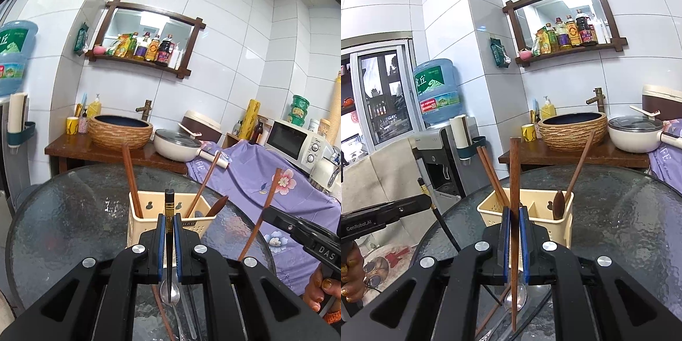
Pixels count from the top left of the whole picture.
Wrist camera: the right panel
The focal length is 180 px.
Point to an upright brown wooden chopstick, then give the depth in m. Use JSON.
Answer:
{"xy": [514, 175], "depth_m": 0.117}

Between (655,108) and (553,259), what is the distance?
3.148ft

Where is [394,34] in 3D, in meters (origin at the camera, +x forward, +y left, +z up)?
(0.775, 0.837, 0.956)

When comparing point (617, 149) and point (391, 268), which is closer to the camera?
point (391, 268)

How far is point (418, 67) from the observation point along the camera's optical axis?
81.2 centimetres

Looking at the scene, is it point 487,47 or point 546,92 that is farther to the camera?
point 546,92

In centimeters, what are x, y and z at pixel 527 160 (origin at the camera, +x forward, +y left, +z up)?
(92.8, -8.7, 5.1)

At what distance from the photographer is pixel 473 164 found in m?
1.096

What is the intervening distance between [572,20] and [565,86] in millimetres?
472

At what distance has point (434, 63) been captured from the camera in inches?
32.11

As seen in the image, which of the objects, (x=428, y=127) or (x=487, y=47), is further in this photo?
(x=428, y=127)

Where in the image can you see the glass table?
(629, 210)

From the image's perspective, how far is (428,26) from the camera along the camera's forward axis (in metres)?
0.933

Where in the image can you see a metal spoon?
(521, 295)

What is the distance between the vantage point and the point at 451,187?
111.5 cm

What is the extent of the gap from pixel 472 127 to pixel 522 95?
0.453 m

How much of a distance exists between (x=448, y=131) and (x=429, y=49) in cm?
78.0

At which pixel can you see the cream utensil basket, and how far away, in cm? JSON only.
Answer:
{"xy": [536, 210], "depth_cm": 30.9}

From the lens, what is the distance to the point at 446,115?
96.9cm

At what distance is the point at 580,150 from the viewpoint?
0.820 meters

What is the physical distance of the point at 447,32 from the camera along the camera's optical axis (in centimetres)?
87.7
